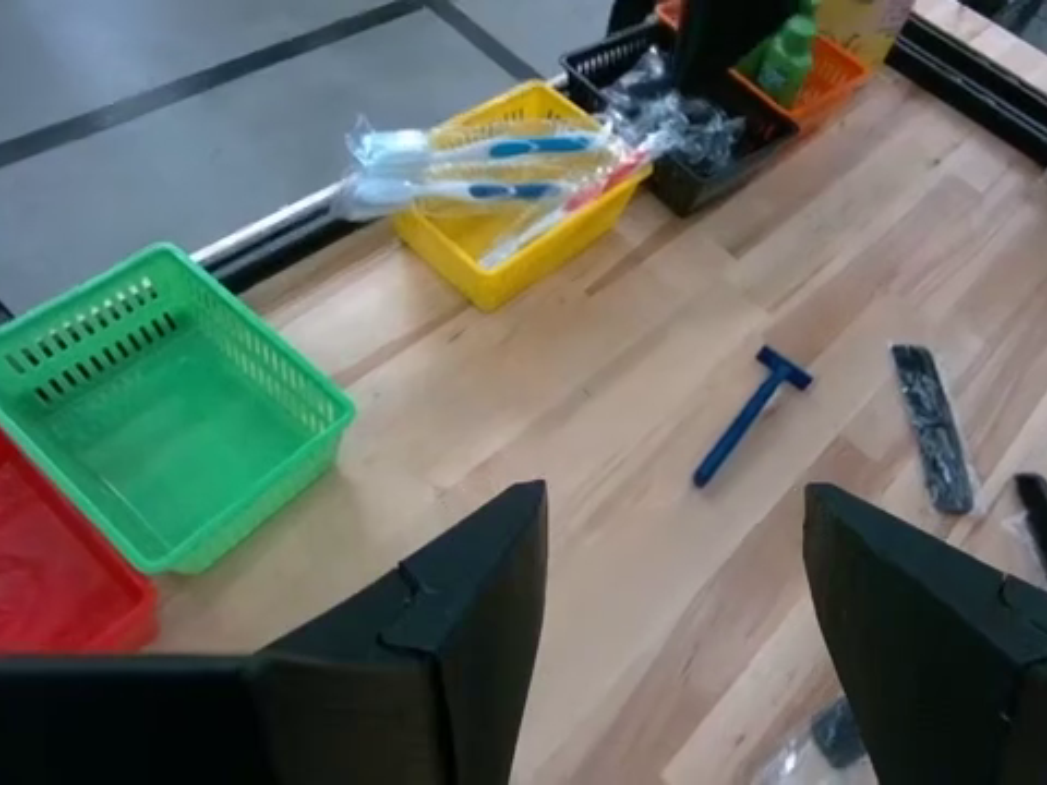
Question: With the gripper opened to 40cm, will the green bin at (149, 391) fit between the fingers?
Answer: Yes

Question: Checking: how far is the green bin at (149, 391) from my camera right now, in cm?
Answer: 38.4cm

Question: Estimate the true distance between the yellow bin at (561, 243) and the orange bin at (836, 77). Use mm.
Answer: 311mm

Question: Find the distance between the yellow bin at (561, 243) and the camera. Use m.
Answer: 0.456m

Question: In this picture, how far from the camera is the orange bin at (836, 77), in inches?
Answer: 23.3in

